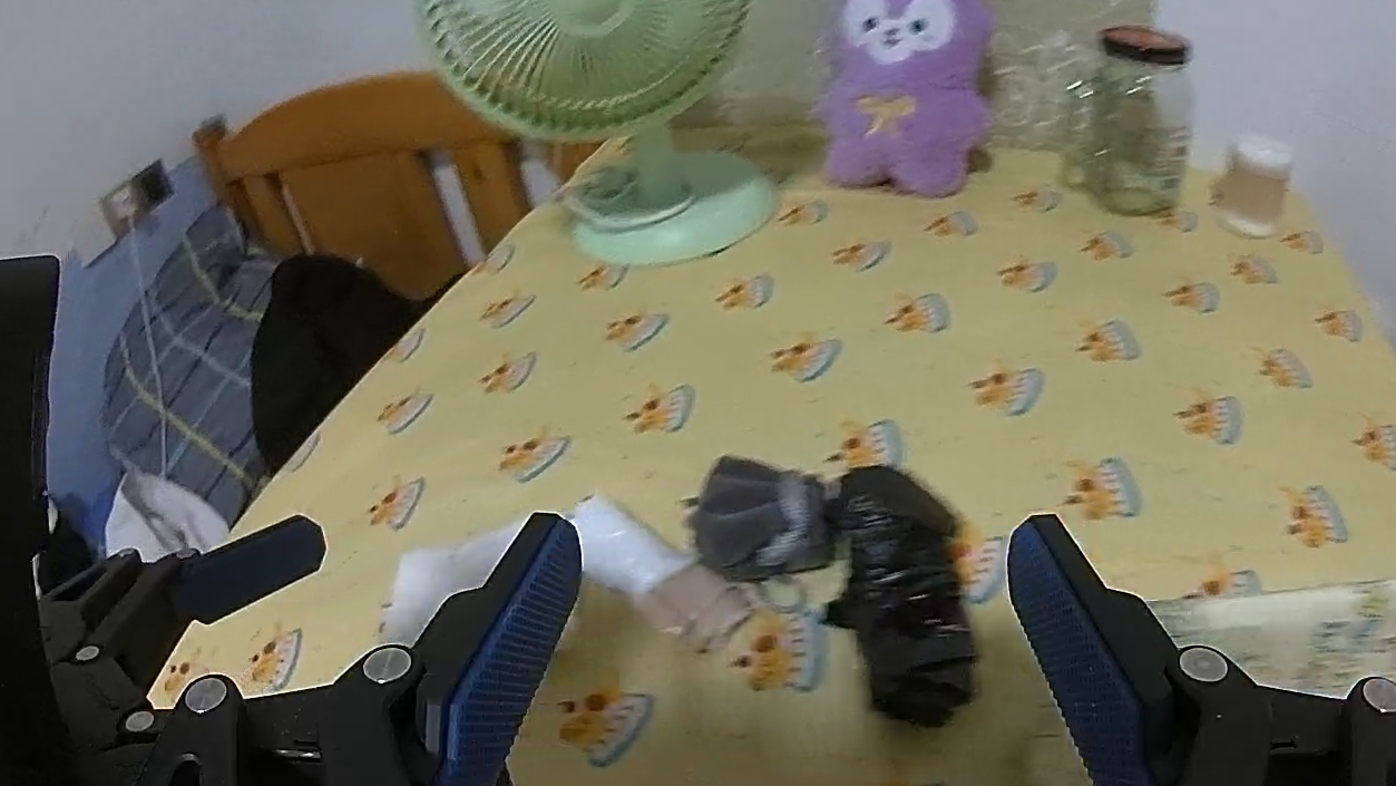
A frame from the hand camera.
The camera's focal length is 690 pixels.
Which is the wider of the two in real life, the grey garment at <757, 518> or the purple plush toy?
purple plush toy
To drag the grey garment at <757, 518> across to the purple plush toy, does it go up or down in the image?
up
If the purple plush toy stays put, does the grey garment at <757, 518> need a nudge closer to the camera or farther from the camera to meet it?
farther
